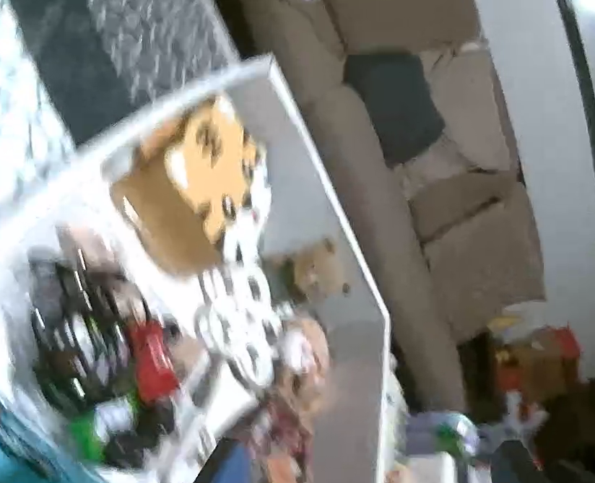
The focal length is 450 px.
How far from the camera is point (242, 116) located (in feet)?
1.305

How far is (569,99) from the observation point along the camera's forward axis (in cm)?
158.7

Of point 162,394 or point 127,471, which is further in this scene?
point 162,394

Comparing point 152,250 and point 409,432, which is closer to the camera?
point 152,250

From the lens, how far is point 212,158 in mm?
325

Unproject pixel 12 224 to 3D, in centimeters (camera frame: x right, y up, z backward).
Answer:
(-8.5, 0.9, -11.3)

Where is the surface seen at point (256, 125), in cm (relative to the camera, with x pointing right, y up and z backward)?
(-4.0, 10.8, -40.2)

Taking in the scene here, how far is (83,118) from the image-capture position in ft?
0.968

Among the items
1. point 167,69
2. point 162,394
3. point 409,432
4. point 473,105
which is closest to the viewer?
point 162,394

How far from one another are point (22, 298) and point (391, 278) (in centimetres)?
113.9

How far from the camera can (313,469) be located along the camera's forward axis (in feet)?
1.156

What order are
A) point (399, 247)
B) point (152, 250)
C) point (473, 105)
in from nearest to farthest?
point (152, 250), point (399, 247), point (473, 105)

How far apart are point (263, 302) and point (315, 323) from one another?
0.191ft

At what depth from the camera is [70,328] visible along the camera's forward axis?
7.52 inches

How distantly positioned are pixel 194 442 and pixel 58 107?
0.835 feet

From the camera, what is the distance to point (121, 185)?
0.287 m

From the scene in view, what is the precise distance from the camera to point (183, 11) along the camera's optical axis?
476 mm

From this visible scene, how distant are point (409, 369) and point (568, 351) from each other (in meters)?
1.259

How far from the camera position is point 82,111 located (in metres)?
0.296

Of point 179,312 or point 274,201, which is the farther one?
point 274,201

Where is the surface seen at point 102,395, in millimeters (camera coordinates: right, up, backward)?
(-99, -71, -197)

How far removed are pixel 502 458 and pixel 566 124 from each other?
6.514 feet

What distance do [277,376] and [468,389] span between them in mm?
1525
